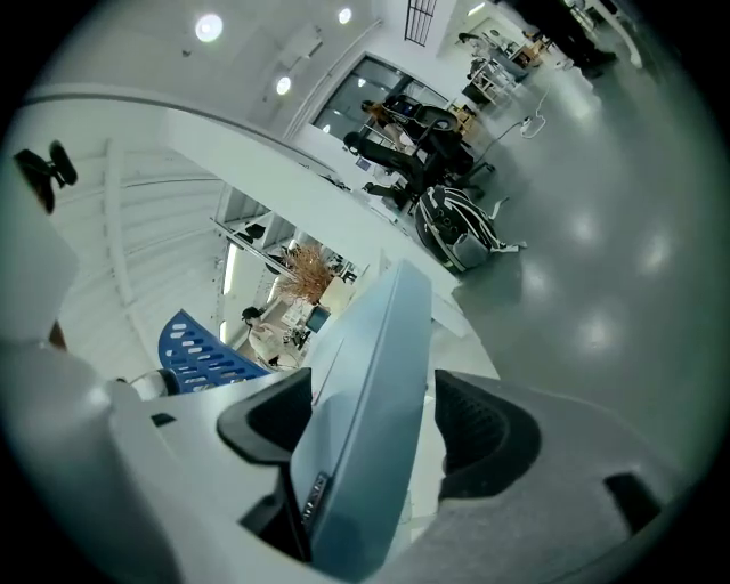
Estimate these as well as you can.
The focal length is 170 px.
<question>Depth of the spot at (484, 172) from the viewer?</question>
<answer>120.7 cm</answer>
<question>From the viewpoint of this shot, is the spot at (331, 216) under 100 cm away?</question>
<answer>yes</answer>
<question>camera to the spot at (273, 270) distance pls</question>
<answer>125.3 cm</answer>
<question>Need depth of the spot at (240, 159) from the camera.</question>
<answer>66.0 cm</answer>
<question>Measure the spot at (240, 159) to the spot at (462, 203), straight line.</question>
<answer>112.6 cm</answer>
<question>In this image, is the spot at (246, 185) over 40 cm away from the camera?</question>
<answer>yes</answer>
